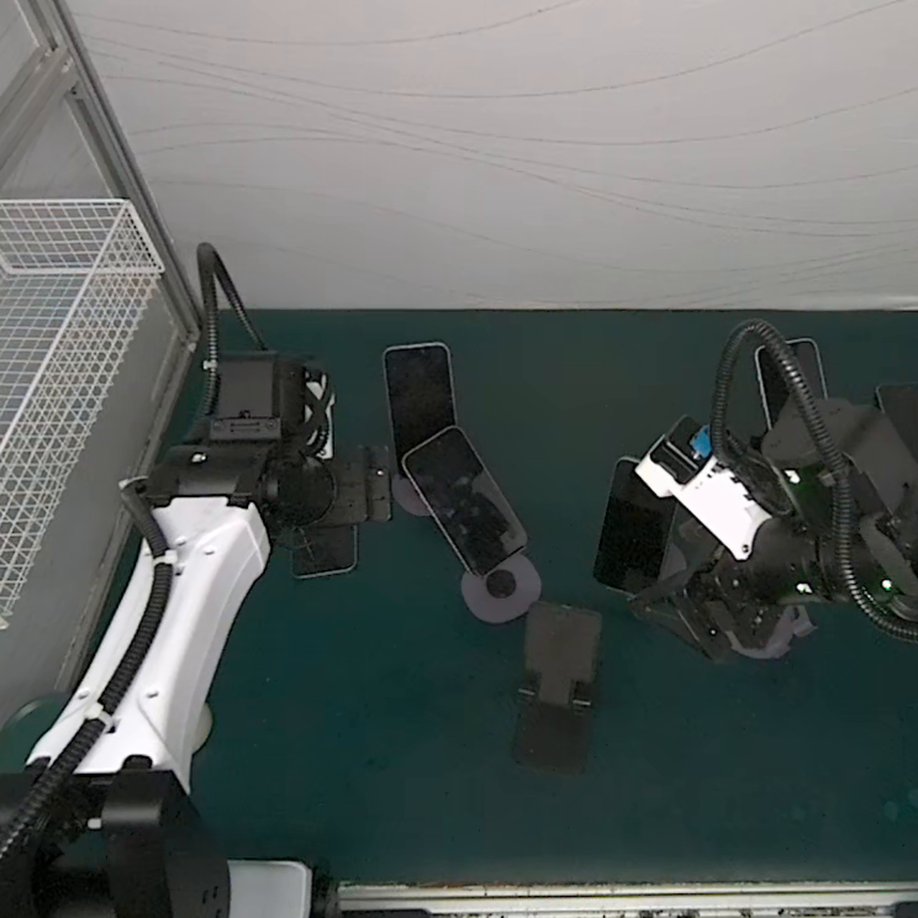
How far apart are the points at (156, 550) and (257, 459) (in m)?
0.083
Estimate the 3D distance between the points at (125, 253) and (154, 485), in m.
0.297
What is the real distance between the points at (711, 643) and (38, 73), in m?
0.863
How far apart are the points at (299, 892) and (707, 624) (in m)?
0.351
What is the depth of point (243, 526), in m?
0.546
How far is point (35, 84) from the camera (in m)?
0.897
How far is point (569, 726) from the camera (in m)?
0.871
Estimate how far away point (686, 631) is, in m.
0.586
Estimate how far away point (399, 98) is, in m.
1.018
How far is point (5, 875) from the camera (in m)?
0.405
